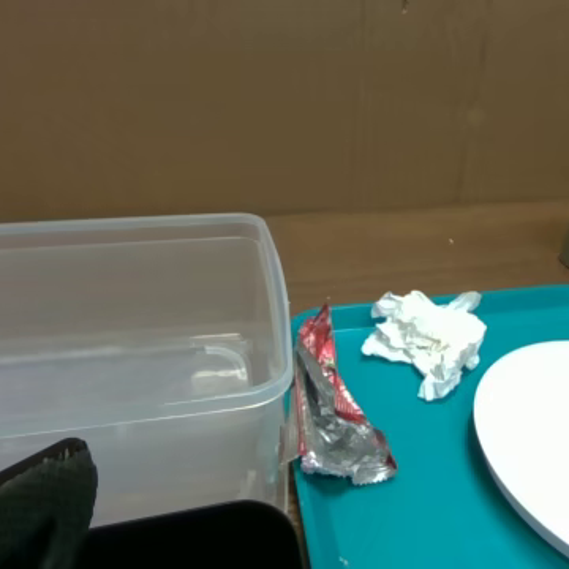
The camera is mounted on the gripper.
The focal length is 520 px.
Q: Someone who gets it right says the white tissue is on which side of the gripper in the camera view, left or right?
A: right
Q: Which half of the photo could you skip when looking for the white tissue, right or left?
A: left
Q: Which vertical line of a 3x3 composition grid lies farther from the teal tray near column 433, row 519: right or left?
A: left
